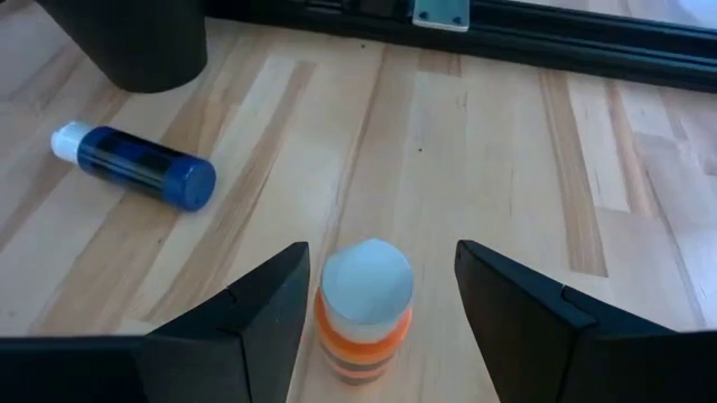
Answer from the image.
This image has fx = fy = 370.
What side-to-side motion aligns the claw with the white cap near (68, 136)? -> left by 189 millimetres
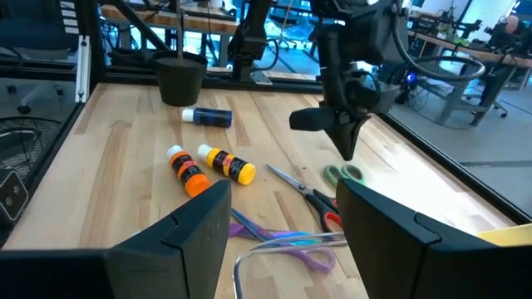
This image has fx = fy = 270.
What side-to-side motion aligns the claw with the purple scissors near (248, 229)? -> left by 33 millimetres
